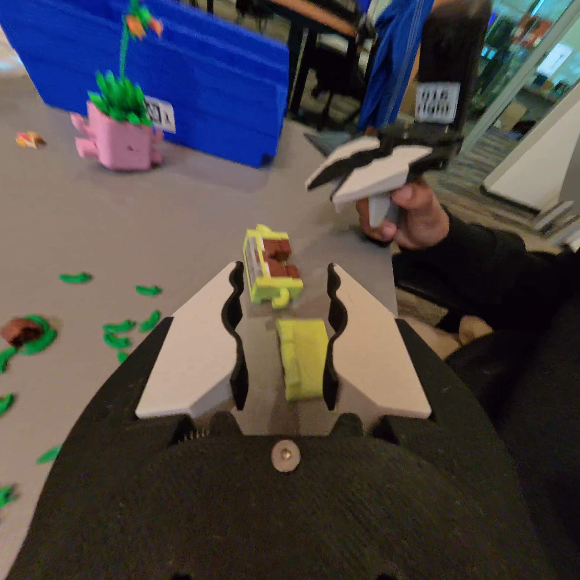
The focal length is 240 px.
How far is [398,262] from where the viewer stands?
366 mm

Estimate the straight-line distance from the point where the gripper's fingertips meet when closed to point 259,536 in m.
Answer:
0.12

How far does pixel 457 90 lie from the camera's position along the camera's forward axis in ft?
0.69

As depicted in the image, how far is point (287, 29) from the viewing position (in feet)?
14.61

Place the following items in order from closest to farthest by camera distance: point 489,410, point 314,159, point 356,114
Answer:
1. point 489,410
2. point 314,159
3. point 356,114

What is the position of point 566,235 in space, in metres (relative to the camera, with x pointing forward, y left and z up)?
(2.098, -2.385, 0.468)

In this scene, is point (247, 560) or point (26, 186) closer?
point (247, 560)

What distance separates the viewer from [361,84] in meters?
1.64

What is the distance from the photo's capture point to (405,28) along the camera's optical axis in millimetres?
1360

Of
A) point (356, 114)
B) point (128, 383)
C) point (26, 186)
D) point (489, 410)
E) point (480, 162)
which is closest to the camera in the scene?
point (128, 383)

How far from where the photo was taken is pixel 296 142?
0.43 metres

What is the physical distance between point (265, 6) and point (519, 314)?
167.9cm

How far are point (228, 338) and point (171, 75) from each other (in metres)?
0.32

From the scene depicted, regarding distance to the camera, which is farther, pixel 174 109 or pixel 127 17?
pixel 174 109

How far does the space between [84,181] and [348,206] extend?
310 millimetres

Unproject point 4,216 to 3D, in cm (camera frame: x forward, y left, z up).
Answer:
(19.8, 23.2, 6.0)

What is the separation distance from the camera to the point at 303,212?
0.32m

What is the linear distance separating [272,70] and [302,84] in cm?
213.7

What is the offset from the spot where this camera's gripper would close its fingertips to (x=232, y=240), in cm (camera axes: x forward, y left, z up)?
(9.8, 5.9, 3.7)

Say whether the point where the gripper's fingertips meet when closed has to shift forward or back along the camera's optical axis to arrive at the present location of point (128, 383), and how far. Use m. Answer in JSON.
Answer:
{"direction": "back", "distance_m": 0.084}

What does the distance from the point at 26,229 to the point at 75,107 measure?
0.672ft

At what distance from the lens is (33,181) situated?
0.23m

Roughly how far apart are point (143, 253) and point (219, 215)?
90mm

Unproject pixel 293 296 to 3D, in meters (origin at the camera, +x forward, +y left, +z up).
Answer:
(0.219, -0.003, -0.006)

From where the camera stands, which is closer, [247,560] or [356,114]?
[247,560]

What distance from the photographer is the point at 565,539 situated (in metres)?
0.13

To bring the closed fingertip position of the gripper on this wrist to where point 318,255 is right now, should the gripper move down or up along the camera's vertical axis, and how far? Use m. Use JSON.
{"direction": "up", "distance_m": 0.024}
